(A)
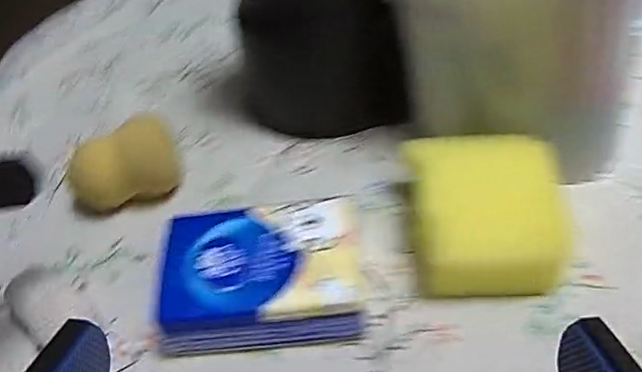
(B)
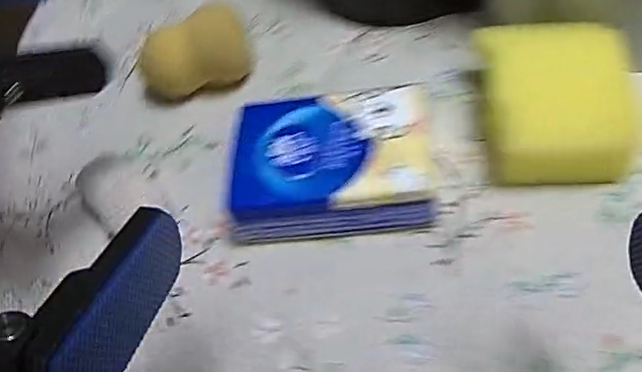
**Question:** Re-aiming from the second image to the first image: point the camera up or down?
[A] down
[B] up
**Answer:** B

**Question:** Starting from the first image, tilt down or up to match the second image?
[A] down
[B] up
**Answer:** A

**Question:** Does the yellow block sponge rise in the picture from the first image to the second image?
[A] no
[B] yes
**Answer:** B

